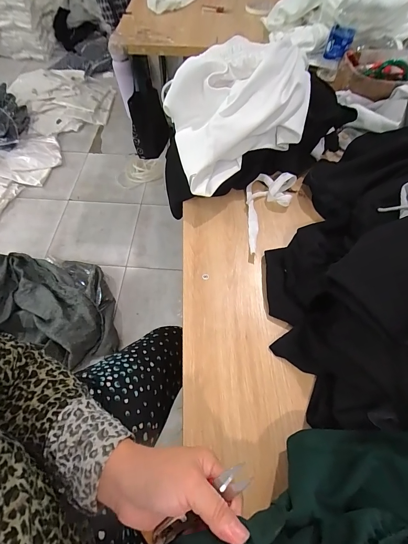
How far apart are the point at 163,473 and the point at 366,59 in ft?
3.254

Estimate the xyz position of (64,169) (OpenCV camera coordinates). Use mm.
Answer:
(-763, -562, 1608)

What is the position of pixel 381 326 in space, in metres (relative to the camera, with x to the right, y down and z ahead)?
(0.204, 0.062, 0.338)

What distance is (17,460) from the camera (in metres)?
0.236

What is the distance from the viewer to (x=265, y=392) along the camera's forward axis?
0.417 metres

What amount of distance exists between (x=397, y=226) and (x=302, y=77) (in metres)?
0.387

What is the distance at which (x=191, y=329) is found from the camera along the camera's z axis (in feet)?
1.523

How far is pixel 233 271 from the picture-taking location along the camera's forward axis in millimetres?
522

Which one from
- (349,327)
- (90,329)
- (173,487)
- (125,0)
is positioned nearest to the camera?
(173,487)

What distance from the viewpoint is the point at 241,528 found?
0.777 feet

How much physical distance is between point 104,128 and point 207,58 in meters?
1.432

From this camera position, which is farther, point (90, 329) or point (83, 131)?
point (83, 131)

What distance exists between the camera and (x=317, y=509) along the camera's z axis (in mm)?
301

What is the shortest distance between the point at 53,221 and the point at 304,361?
1.475 metres

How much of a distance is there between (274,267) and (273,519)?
1.141ft

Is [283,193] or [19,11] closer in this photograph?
[283,193]

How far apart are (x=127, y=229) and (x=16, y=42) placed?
164.0cm

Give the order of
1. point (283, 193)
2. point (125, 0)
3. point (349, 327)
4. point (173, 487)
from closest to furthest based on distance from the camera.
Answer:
point (173, 487), point (349, 327), point (283, 193), point (125, 0)

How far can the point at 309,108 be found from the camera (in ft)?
1.927

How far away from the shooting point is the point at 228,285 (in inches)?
20.00

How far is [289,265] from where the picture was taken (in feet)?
1.661

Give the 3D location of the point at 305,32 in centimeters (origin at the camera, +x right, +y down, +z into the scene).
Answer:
(30.2, -71.3, 87.8)

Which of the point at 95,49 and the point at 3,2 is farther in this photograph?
the point at 95,49
